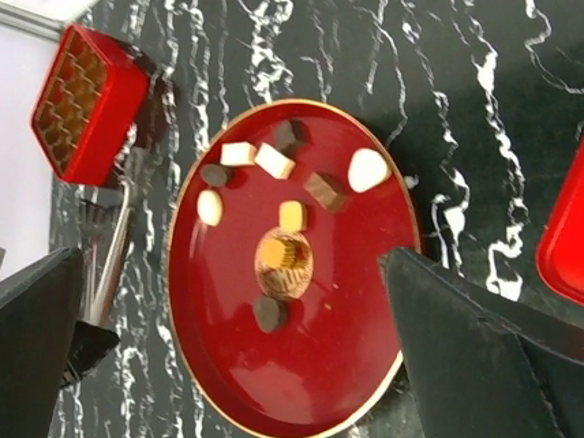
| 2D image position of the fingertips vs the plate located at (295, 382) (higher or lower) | Higher. |
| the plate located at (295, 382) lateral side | Right. |
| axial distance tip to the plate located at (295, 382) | 9.3 cm. |
